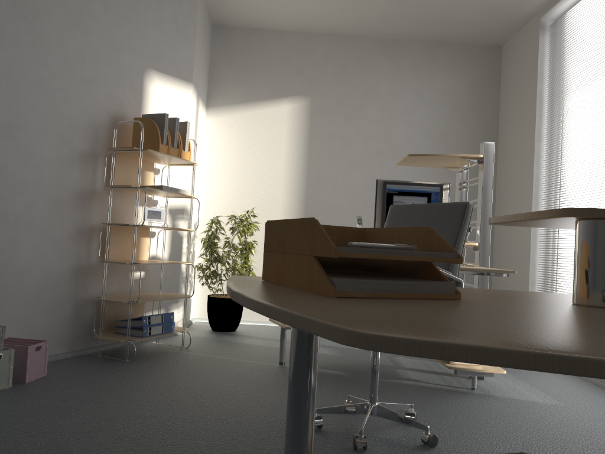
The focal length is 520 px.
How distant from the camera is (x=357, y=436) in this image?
2.10m

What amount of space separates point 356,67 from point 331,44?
0.36 m

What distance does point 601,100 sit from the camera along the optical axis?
3.80 m

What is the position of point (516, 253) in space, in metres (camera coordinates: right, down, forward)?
(1.97, 0.25, 4.83)

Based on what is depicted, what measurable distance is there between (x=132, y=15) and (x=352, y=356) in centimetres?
299

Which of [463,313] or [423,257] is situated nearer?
[463,313]

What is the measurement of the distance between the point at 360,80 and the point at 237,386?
11.6 ft

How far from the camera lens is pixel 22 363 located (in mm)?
2761

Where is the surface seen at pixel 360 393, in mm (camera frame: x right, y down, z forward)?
(321, 930, 2919)

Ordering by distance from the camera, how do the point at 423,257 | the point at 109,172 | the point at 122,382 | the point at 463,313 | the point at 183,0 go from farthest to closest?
the point at 183,0, the point at 109,172, the point at 122,382, the point at 423,257, the point at 463,313

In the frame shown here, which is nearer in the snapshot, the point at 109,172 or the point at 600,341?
the point at 600,341

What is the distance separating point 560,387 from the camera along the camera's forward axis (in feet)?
10.9

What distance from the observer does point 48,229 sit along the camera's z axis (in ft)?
10.6

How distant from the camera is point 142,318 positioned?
349 cm

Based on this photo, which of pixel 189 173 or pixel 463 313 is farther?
pixel 189 173

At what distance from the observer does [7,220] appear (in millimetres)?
2993

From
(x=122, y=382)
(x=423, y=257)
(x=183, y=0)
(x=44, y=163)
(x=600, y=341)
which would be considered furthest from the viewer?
(x=183, y=0)

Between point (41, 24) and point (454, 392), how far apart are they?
3.28 meters

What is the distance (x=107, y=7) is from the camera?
142 inches

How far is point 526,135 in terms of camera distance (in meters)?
4.75

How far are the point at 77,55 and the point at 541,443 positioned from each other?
11.2 ft

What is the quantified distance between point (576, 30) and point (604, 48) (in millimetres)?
506

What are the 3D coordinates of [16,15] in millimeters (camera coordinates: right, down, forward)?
(-1634, -1209, 2991)
